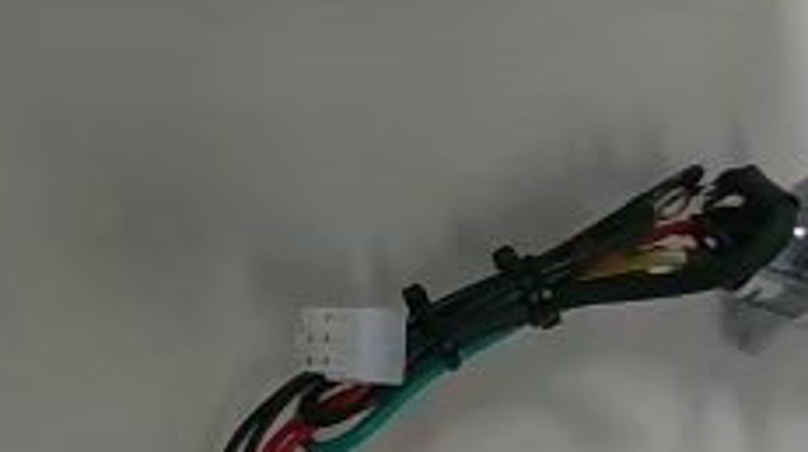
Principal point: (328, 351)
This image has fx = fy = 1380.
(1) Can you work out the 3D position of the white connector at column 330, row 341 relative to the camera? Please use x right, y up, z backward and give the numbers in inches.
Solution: 0.0, 0.1, -10.2
